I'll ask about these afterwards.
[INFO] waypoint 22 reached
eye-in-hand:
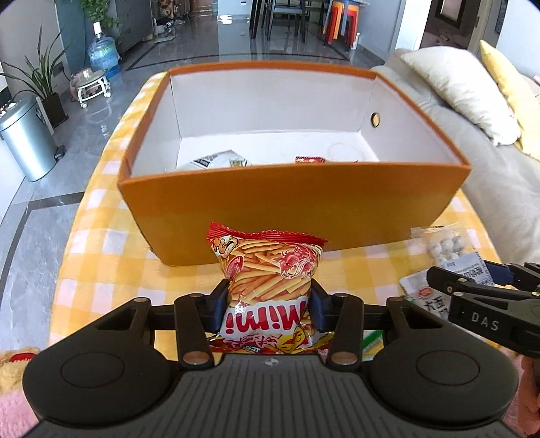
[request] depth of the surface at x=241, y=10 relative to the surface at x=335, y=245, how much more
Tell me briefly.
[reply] Estimated 281.5 cm.
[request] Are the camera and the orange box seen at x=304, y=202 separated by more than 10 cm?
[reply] yes
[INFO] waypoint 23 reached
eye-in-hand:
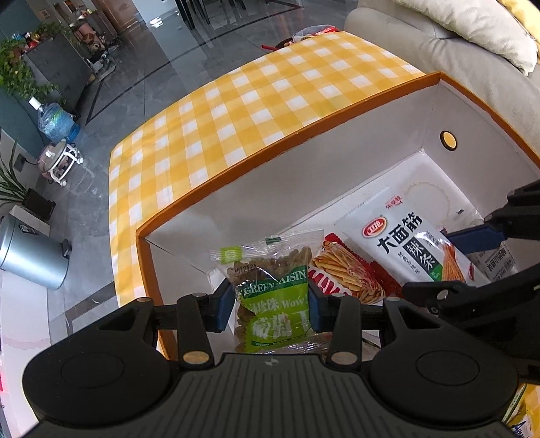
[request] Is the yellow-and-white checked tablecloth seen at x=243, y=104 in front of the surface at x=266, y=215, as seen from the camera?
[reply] no
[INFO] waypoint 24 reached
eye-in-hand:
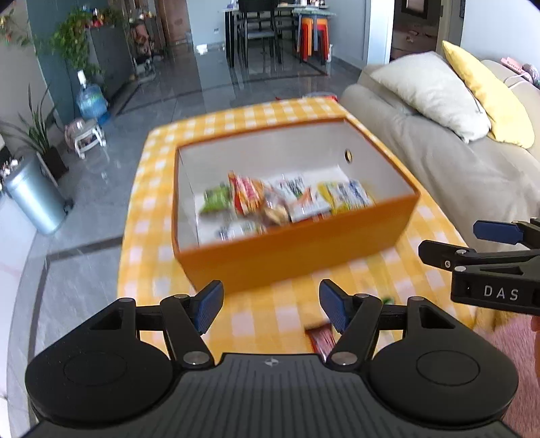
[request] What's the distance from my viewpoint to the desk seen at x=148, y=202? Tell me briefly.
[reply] Somewhere near 44.2 cm.
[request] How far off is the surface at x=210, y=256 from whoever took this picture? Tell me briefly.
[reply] Roughly 24.1 cm.
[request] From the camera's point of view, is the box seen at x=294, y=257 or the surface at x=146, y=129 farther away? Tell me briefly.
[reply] The farther one is the surface at x=146, y=129.
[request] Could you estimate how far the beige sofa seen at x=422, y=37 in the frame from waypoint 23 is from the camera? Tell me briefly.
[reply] Estimated at 39.6 cm.
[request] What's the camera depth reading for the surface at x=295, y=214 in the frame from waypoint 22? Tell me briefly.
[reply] That's 18.4 cm.
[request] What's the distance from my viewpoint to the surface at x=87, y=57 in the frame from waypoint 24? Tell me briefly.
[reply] 151.1 cm from the camera.
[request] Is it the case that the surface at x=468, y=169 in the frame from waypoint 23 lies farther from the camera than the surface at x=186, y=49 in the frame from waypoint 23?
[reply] no
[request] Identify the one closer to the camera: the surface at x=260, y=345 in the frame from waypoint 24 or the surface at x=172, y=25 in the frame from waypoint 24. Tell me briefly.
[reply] The surface at x=260, y=345 in the frame from waypoint 24 is the nearer one.
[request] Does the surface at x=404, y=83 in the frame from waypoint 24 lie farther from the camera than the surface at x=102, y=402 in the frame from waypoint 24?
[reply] yes
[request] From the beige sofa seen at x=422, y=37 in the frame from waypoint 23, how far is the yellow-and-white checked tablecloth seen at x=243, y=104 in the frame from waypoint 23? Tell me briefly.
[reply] About 48.9 cm.
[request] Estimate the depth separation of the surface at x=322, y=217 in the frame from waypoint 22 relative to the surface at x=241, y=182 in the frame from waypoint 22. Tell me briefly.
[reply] By about 4.2 cm.
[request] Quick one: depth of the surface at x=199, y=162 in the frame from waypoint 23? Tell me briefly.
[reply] The camera is 32.7 cm from the surface at x=199, y=162 in the frame from waypoint 23.
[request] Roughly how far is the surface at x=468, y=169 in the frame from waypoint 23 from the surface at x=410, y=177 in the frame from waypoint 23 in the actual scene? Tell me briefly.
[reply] The distance is about 6.9 cm.
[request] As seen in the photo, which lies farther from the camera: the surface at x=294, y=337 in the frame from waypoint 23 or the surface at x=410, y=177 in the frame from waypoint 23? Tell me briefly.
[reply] The surface at x=410, y=177 in the frame from waypoint 23 is deeper.
